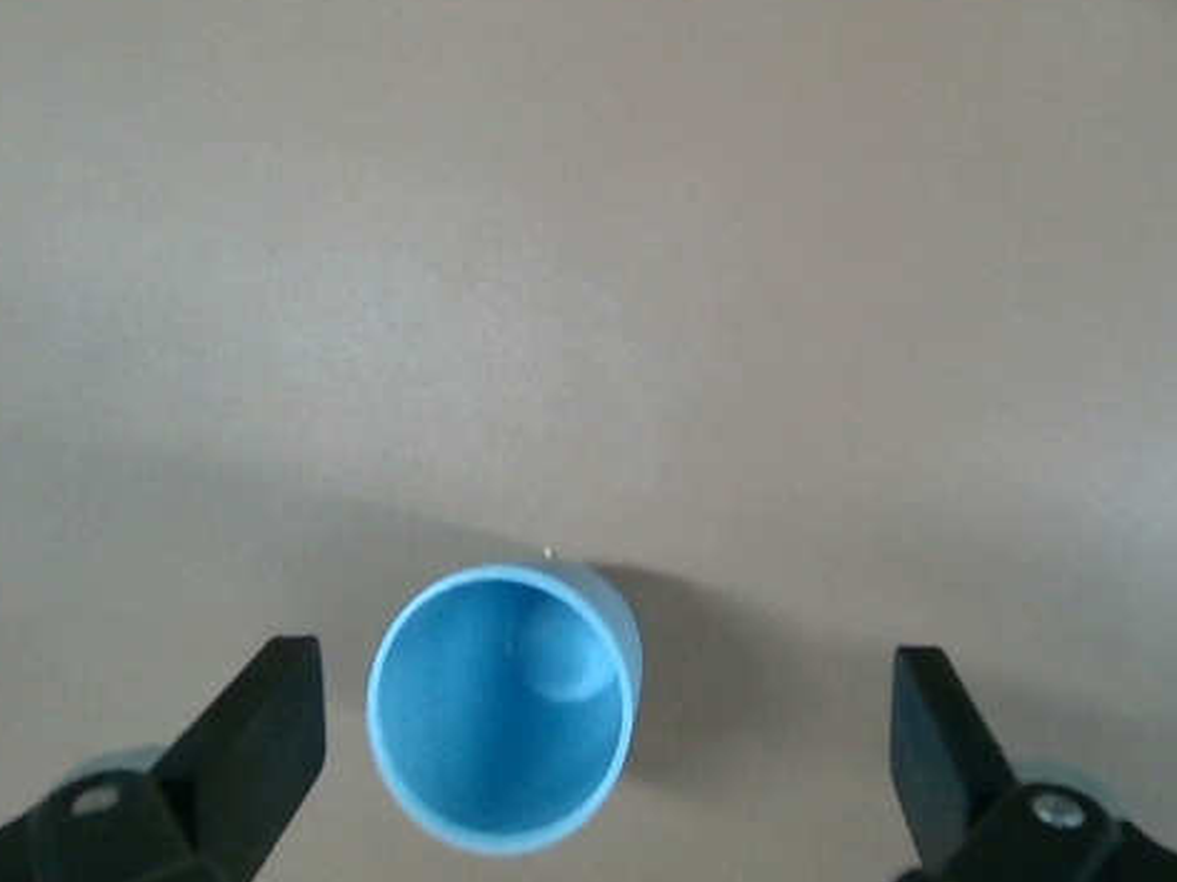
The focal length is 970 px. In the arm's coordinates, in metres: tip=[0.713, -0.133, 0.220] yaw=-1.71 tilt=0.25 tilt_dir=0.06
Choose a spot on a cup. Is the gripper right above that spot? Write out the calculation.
Cup: at (501, 710)
Spot straight below the gripper: (675, 575)
Offset right in the image ~ -0.064 m
Offset up in the image ~ -0.046 m
Image right, in the arm's axes = (cos(yaw), sin(yaw)) = (cos(-1.71), sin(-1.71)) = (-0.139, -0.990)
Image up, in the arm's axes = (-sin(yaw), cos(yaw)) = (0.990, -0.139)
Move = offset right * image right + offset up * image up = -0.064 * (-0.139, -0.990) + (-0.046) * (0.990, -0.139) = (-0.037, 0.070) m
New position = tip + move = (0.713, -0.133) + (-0.037, 0.070) = (0.676, -0.063) m
Length of the move = sqrt((-0.037)**2 + 0.070**2) = 0.079 m
Lined up (within 0.02 m)? 0.079 >= 0.02, so no
